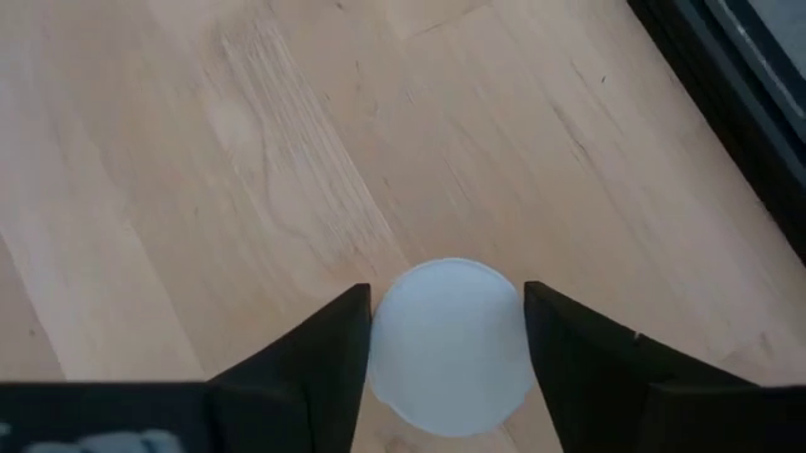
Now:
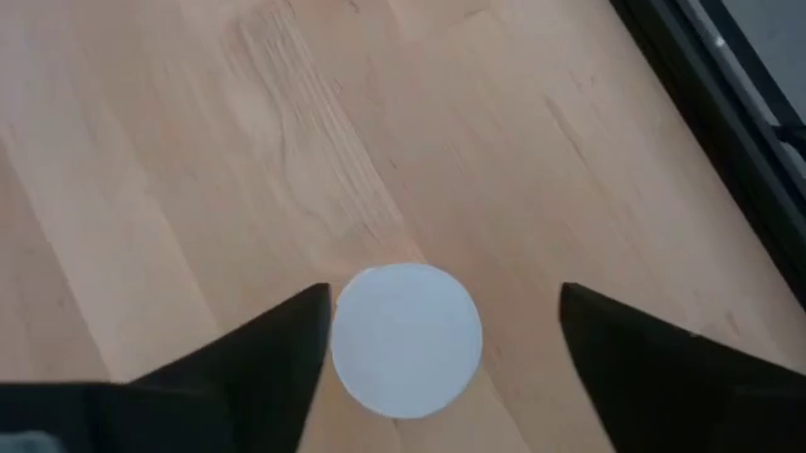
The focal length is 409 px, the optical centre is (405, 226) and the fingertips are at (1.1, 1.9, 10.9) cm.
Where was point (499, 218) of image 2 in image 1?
[502, 234]
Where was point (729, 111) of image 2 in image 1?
[754, 105]
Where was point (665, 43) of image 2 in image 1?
[679, 31]
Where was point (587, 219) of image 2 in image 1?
[599, 233]
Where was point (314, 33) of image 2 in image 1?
[297, 37]
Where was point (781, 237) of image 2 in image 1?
out of view
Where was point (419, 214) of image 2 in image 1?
[414, 232]
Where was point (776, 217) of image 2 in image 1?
out of view
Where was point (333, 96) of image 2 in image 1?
[318, 106]
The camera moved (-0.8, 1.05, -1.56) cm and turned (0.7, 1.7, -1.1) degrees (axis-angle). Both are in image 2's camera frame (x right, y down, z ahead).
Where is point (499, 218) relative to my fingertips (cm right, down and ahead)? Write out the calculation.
Same point in image 1: (502, 234)
Lens distortion: small
Corrected for the turn = (502, 234) rotated by (-0.7, -1.7, 1.1) degrees = (489, 241)
Parallax in y = 241 - 218 = 23 px
Pixels from centre = 241 - 226 = 15 px
Depth = (focal length * move down - pixels from centre * move ahead) / parallax = (409 * 1.05 - 15 * (-1.56)) / 23 = (429.45 - (-23.4)) / 23 = 452.85 / 23 = 19.7 cm
Right of the camera = (x - centre x) * depth / focal length = (499 - 405) * 19.7 / 409 = 4.5 cm
Down from the camera = (y - centre y) * depth / focal length = (218 - 226) * 19.7 / 409 = -0.4 cm
From the fingertips = (right, down, depth) - fingertips = (4.5, -0.4, 19.7) - (1.1, 1.9, 10.9) = (3.4, -2.3, 8.8) cm
Would closing now pinch that exact spot? no
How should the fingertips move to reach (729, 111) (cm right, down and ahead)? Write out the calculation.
Same point in image 1: (754, 105)
Lens distortion: small
Corrected for the turn = (754, 105) rotated by (-0.7, -1.7, 1.1) degrees = (735, 120)
Parallax in y = 120 - 111 = 9 px, too small to triangulate
Depth ≈ 19.8 cm
Right of the camera ≈ 15.9 cm
Down from the camera ≈ -5.7 cm
From the fingertips = (right, down, depth) - fingertips = (15.9, -5.7, 19.8) - (1.1, 1.9, 10.9) = (14.8, -7.6, 8.9) cm
Would closing now pinch that exact spot? no
